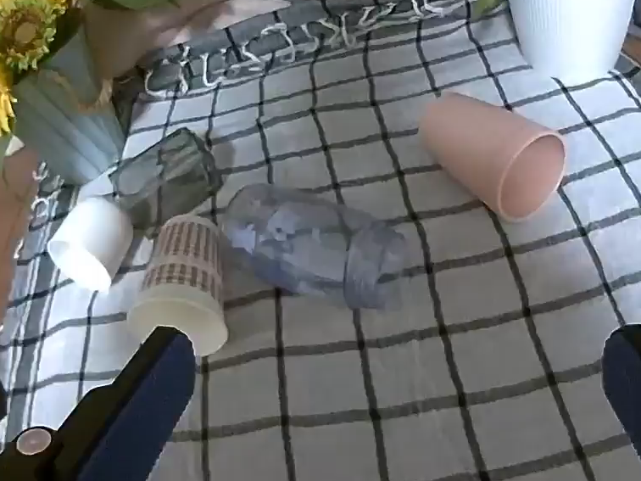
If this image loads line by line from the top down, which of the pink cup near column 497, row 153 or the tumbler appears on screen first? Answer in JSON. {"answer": "the pink cup"}
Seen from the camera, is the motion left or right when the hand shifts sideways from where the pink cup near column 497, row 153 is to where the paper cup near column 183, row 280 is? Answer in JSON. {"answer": "left"}
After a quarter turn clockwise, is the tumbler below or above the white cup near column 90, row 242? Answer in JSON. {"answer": "below"}
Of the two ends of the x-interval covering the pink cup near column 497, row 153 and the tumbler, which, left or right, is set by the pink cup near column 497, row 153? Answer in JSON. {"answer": "right"}
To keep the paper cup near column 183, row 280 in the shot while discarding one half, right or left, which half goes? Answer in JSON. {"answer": "right"}
